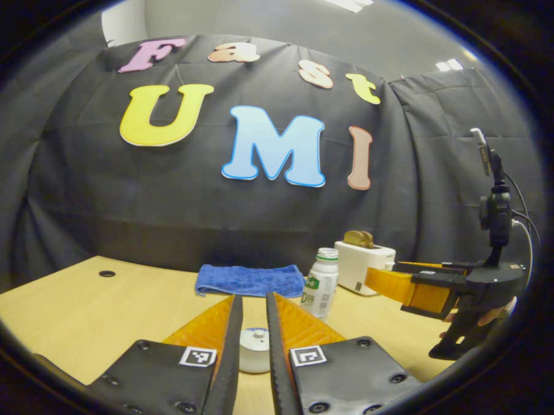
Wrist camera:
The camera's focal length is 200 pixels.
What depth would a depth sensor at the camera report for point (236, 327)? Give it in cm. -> 8.8
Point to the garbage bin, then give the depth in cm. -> not in the image
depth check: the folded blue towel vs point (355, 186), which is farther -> point (355, 186)
